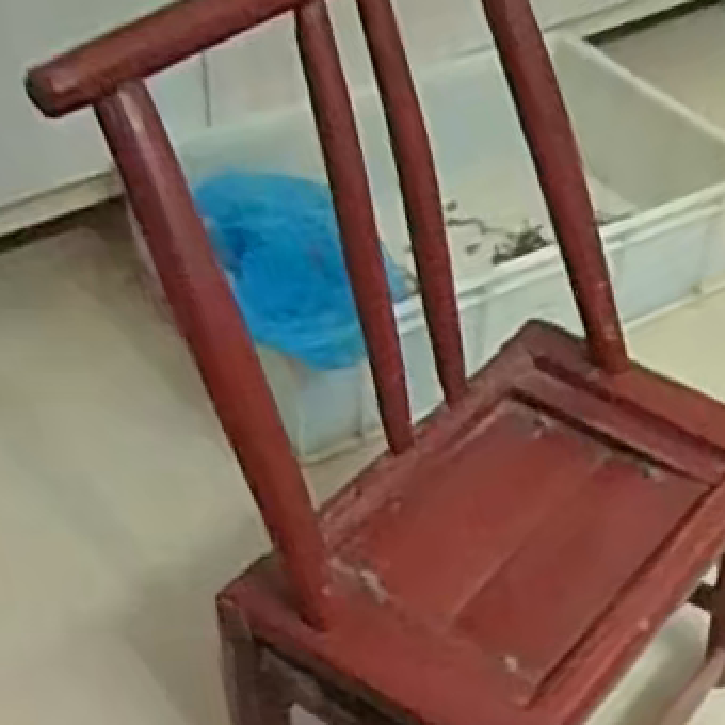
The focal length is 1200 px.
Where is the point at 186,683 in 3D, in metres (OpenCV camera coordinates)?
(-0.168, 0.308, 1.145)

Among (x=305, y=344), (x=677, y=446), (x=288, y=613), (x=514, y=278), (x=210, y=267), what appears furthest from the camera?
(x=514, y=278)

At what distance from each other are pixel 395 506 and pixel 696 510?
0.23 m

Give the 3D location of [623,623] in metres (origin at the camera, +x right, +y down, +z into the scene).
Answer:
(0.180, 0.180, 0.807)

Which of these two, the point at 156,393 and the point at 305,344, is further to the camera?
the point at 156,393

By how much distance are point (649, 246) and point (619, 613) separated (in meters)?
0.72

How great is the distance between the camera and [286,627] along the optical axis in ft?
2.75

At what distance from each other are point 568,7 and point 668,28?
21.9cm

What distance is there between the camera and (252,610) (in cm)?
85.0

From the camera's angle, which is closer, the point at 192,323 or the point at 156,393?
the point at 192,323

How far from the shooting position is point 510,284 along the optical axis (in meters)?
1.34

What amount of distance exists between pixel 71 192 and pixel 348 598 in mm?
773

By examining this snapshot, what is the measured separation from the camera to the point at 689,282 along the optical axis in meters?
1.50

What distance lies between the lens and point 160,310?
1.56m

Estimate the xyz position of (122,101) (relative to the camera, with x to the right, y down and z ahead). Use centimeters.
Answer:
(-13.8, -15.1, 71.6)

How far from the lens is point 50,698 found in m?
1.22

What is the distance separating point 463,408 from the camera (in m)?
0.98

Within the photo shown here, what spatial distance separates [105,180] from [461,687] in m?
0.87

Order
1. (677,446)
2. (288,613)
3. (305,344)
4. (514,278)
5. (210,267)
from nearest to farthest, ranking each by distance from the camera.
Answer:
(210,267) → (288,613) → (677,446) → (305,344) → (514,278)

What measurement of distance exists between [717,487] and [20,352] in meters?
0.96

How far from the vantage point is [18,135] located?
4.387 feet

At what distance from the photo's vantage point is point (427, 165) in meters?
1.28

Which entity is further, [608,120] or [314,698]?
[608,120]
